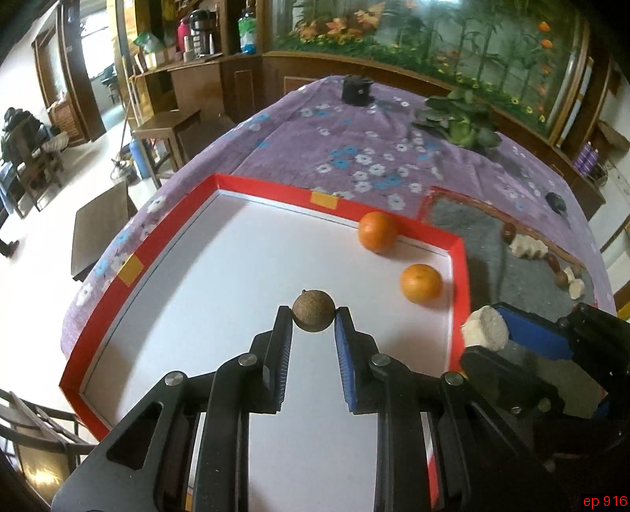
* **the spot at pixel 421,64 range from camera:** 87 cm.
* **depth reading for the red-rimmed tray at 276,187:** 23 cm.
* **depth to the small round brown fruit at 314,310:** 11 cm.
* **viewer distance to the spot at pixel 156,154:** 142 cm.
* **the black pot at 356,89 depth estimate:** 41 cm.
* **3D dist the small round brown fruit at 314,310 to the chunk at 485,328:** 8 cm.
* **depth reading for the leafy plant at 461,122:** 34 cm.
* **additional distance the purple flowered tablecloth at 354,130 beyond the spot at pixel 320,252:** 16 cm.
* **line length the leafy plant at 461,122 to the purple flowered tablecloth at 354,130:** 21 cm.
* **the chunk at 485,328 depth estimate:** 9 cm.
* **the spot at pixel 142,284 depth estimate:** 17 cm.
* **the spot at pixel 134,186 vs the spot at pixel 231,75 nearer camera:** The spot at pixel 231,75.
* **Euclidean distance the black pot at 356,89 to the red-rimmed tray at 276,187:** 36 cm.
